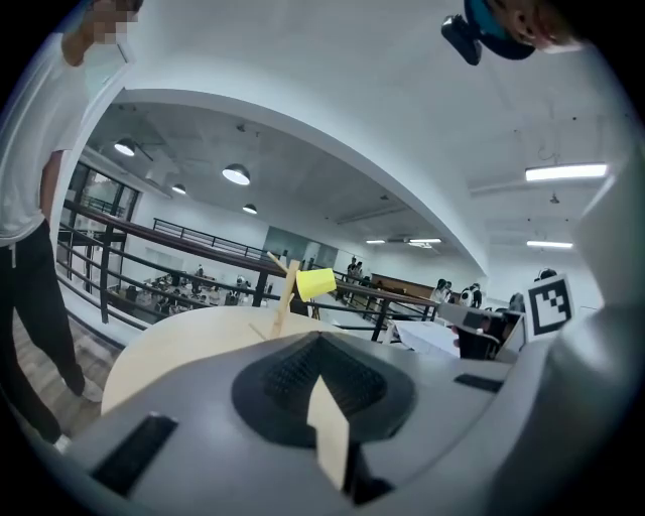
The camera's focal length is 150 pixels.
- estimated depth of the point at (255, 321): 65.2 centimeters
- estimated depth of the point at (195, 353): 31.7 centimeters
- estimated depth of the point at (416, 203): 169.1 centimeters
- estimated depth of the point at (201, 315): 51.0 centimeters
